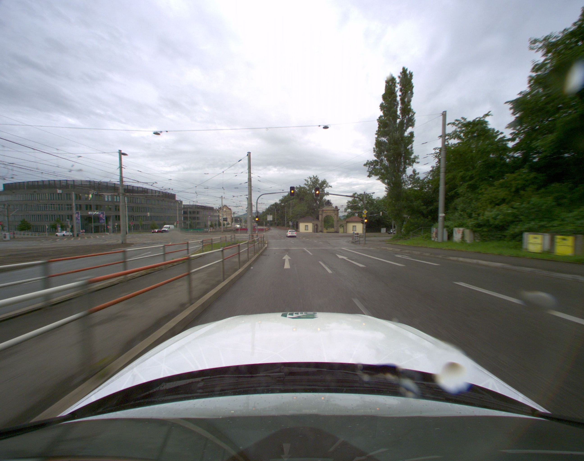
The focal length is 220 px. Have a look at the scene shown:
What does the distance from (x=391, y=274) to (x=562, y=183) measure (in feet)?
65.7

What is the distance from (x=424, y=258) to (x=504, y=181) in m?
12.0

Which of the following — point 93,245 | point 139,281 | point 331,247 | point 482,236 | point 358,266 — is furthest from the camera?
point 93,245

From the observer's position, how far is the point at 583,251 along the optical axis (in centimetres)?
887

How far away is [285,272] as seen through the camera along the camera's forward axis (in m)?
8.41

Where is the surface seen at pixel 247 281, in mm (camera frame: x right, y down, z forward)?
(-1562, 1633, 6972)

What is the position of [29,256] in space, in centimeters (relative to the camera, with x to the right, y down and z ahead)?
(-1746, 174, 1433)

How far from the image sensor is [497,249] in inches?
484

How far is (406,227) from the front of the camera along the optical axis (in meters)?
30.7

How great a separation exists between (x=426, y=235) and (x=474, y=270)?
1685 cm

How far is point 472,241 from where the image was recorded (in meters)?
16.2

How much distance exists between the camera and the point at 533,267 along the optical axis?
7.72 meters

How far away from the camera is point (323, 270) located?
8.55m

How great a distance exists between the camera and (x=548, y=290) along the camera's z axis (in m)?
5.41

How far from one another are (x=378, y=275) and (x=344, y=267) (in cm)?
190

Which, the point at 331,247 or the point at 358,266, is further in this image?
the point at 331,247

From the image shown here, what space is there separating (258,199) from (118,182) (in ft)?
53.5

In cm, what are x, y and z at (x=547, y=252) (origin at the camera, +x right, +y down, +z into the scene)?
(1151, 105, 1001)

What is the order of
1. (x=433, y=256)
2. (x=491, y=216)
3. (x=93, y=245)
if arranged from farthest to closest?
(x=93, y=245) > (x=491, y=216) > (x=433, y=256)

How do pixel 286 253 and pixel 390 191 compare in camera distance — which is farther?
pixel 390 191

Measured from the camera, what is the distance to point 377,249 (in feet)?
62.5

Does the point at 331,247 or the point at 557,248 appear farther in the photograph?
the point at 331,247

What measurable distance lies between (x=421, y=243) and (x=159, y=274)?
20.7m
